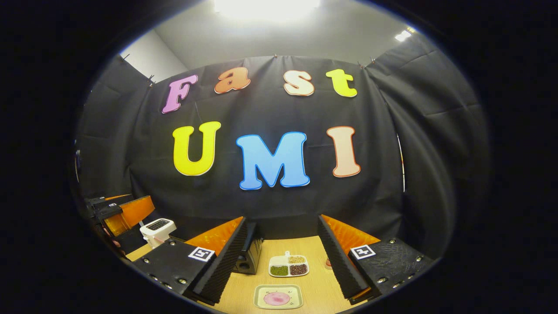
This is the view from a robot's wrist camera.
The surface at (x=314, y=110) is how far from the camera?
Options: 30.0 inches | 3.0 inches | 13.9 inches | 6.4 inches
30.0 inches

Let me check the distance from the surface at (x=314, y=110) to the surface at (x=196, y=125).
Options: 27.1 inches | 16.2 inches | 9.6 inches | 5.8 inches
27.1 inches

What's the distance to the surface at (x=167, y=161) from the camera position?
Options: 23.2 inches | 11.1 inches | 48.4 inches
23.2 inches

How far is the surface at (x=357, y=204) from me, looking through this camera?
Options: 20.1 inches | 10.2 inches | 28.2 inches | 14.3 inches
28.2 inches

Distance, the surface at (x=362, y=142) to the surface at (x=357, y=204)?
Options: 4.1 inches | 8.4 inches | 2.0 inches | 17.2 inches
17.2 inches

How far would I have to move to get from the surface at (x=208, y=176) to the surface at (x=167, y=161) in a straight line?
Options: 10.6 inches | 17.8 inches | 6.3 inches | 29.9 inches
10.6 inches

does the surface at (x=362, y=142) sit further than 10 inches away from the lens
Options: No | Yes
Yes

